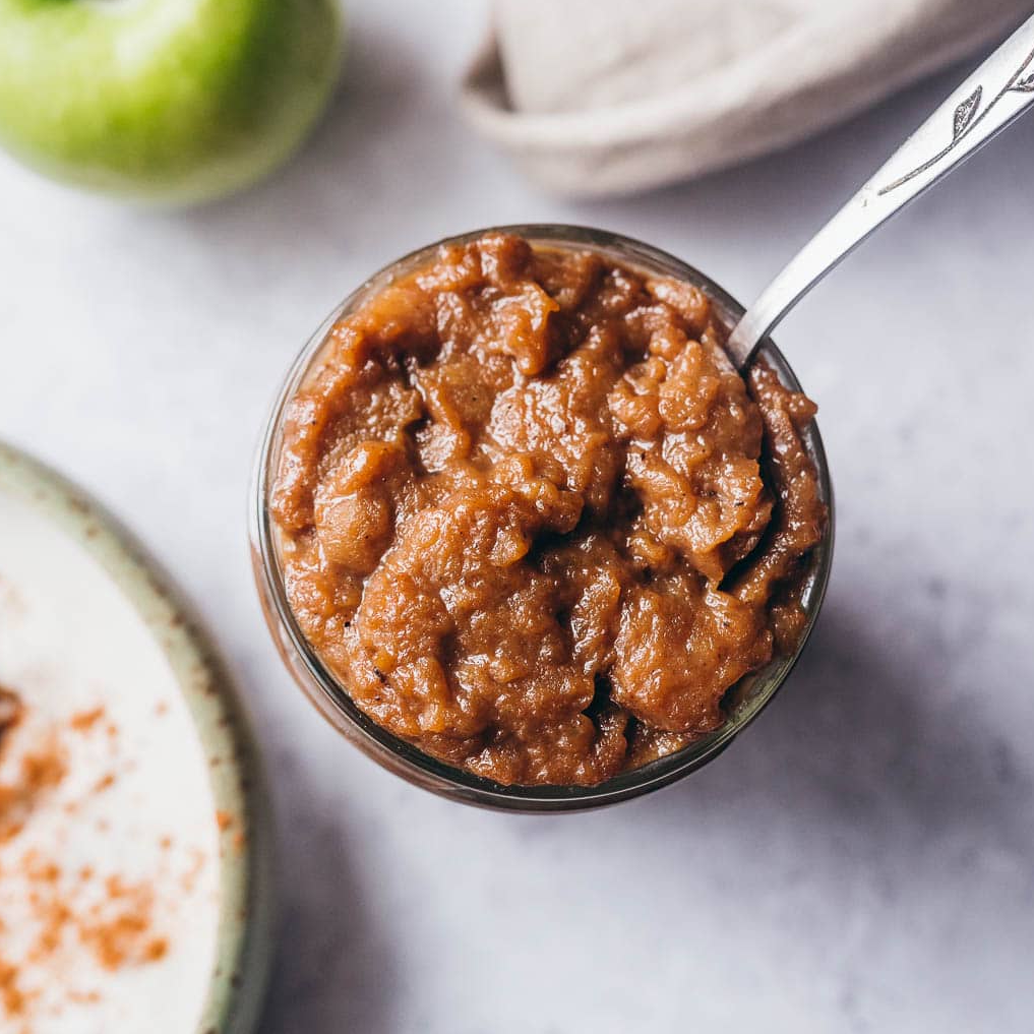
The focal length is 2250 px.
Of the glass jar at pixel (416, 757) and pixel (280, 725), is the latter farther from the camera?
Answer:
yes
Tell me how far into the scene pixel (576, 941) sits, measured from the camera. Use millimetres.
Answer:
390 millimetres
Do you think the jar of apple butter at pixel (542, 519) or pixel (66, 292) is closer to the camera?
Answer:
the jar of apple butter at pixel (542, 519)
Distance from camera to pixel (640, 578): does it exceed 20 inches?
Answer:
no
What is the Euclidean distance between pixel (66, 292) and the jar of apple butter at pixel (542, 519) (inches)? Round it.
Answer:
5 inches
